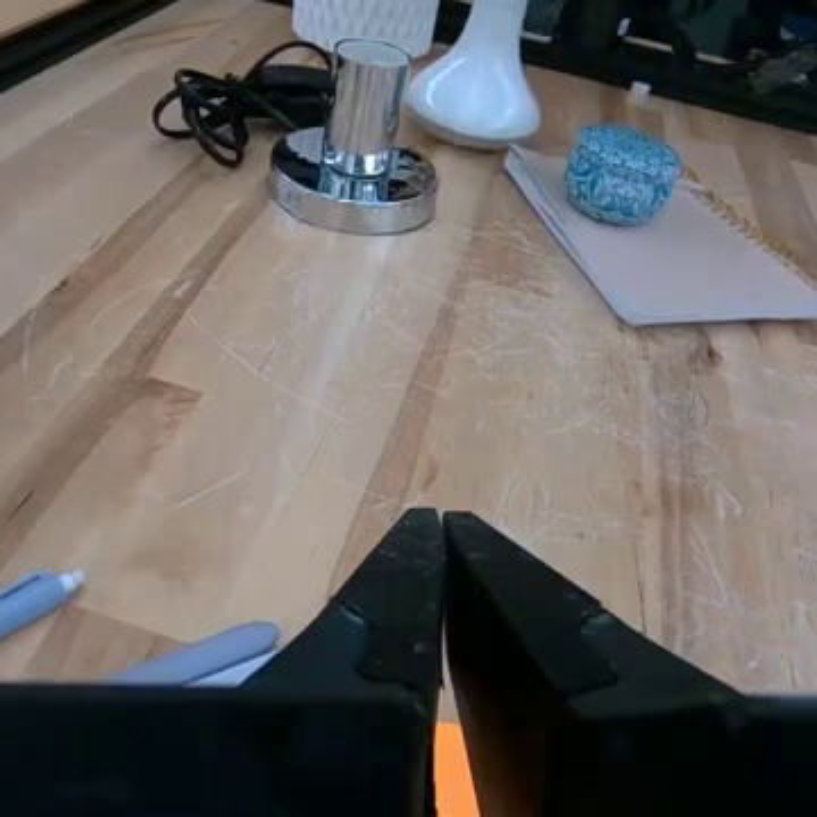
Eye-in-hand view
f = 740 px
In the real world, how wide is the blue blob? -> around 61 mm
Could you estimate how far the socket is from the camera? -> around 401 mm
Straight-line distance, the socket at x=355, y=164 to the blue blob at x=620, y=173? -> around 146 mm
